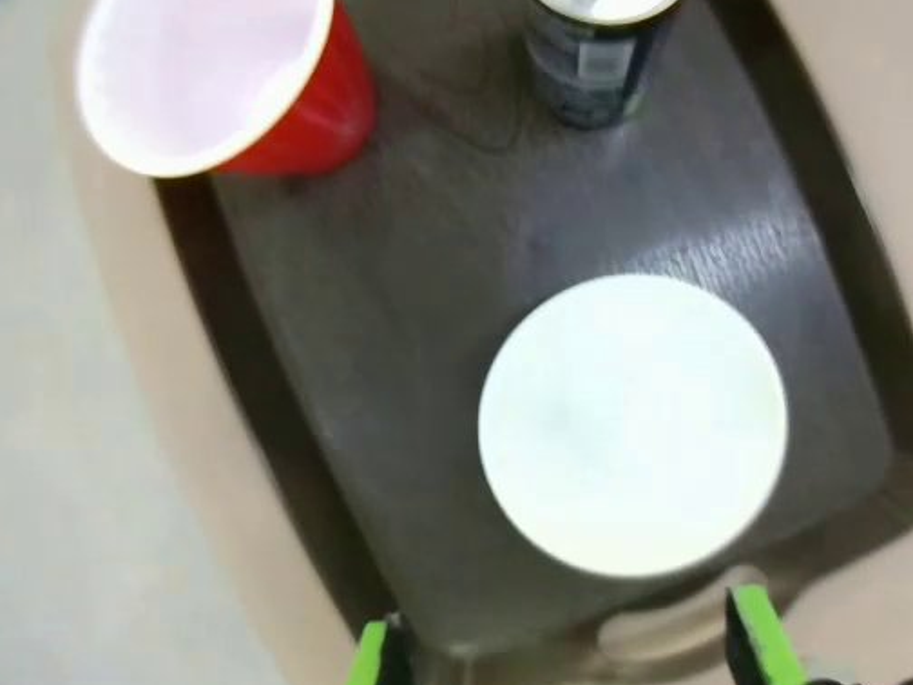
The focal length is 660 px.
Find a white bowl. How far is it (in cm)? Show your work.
Location: (631, 423)
Endpoints: (479, 426), (787, 426)
Apparent span = 787 - 479 = 308 px
Physical span ≈ 11.4 cm
Distance from the camera = focal length × physical span / apparent span = 660 × 11.4 / 308 = 24.4 cm
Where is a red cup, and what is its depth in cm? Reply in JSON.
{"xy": [220, 55], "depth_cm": 21.0}
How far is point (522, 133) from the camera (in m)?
0.276
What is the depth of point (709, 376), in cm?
23.2
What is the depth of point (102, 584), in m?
0.314
